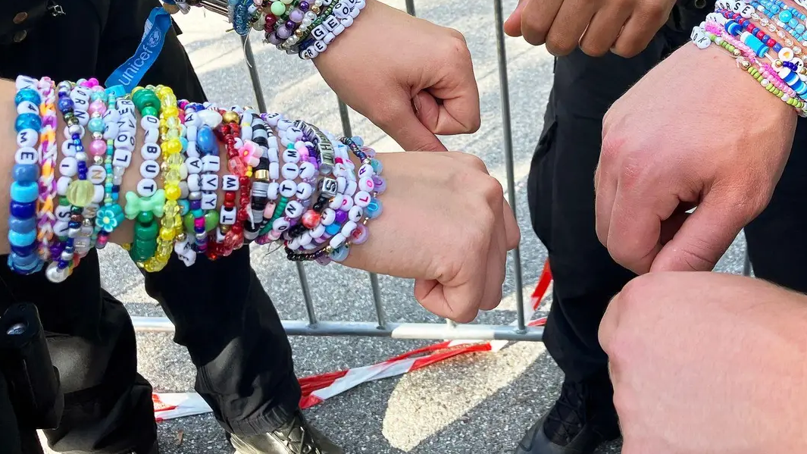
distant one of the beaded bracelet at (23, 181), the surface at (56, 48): The surface at (56, 48).
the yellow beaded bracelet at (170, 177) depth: 0.452 meters.
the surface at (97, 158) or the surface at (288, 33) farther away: The surface at (288, 33).
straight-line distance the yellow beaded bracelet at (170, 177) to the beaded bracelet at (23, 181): 0.054 meters.
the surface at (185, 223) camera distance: 0.461 meters.
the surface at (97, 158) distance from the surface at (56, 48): 0.256 meters.
